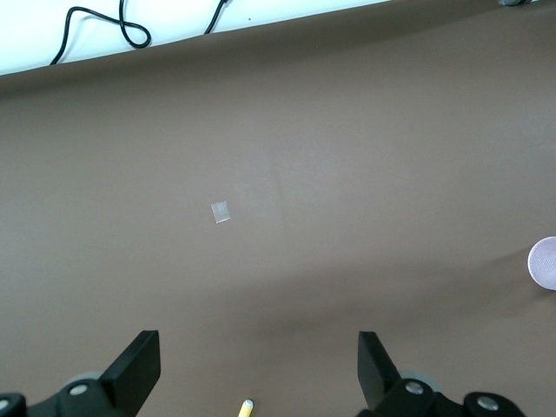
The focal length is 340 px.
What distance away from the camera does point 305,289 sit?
0.521 m

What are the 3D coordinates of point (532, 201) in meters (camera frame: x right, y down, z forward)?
(0.390, -0.016, 0.517)

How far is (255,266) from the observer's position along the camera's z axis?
0.523 m

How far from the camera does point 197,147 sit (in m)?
0.529

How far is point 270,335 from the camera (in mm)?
520

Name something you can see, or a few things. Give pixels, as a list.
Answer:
- holder (545, 263)

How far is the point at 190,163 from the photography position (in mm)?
529

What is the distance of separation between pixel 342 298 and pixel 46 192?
0.498 metres

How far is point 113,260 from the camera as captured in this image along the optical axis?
0.528 metres

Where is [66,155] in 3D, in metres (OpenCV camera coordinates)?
(-0.342, -0.091, 0.533)

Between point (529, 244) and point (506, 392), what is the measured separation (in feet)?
0.752

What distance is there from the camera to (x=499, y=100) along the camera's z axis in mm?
522

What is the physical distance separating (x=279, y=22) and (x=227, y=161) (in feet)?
0.778

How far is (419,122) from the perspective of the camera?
1.718 ft

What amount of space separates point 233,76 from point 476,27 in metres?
0.391
